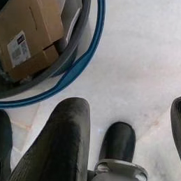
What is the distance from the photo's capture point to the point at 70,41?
0.40 m

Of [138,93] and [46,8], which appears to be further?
[138,93]

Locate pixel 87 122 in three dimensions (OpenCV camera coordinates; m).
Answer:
(-0.001, 0.011, 0.100)

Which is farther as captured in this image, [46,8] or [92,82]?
[92,82]

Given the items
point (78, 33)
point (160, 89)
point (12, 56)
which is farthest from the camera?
point (160, 89)

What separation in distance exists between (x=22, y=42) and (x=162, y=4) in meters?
0.33

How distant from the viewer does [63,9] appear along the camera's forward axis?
0.41m

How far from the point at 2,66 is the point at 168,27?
0.36 m

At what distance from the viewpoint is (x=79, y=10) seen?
0.41 metres

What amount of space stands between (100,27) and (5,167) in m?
0.38

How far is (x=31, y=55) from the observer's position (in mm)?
477

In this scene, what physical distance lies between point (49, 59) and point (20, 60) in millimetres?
91

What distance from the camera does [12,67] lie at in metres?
0.54

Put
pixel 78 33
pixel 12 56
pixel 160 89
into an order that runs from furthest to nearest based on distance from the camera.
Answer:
pixel 160 89, pixel 12 56, pixel 78 33

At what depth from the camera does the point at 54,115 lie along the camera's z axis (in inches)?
3.45

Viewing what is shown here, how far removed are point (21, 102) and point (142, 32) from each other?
1.059 feet

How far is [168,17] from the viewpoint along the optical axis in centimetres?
62.1

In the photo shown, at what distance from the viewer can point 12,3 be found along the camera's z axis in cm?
47.0

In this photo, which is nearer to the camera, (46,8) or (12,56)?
(46,8)

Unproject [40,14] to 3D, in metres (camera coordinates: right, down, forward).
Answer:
(-0.075, -0.115, 0.424)

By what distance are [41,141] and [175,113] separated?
0.156 ft

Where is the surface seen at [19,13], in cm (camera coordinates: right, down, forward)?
(-11.9, -12.9, 46.9)

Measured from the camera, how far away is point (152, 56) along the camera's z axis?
2.058 ft
